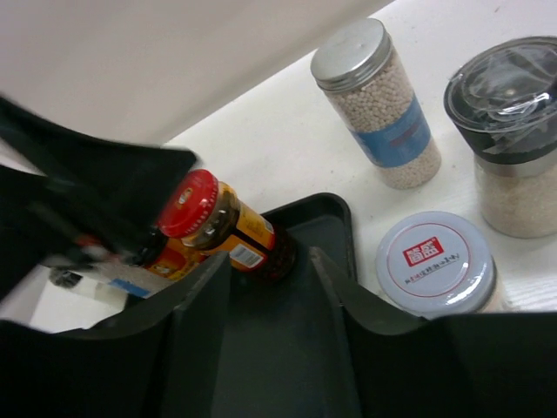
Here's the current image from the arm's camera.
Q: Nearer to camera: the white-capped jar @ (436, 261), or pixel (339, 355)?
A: Pixel (339, 355) is closest.
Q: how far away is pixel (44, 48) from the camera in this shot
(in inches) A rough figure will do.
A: Pixel (44, 48) sits about 23in away.
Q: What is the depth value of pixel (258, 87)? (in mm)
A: About 604mm.
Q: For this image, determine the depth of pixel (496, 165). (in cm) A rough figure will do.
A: Its depth is about 20cm.
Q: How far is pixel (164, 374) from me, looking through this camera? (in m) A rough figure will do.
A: Its depth is about 0.06m.
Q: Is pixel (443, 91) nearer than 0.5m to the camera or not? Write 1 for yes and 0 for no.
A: 1
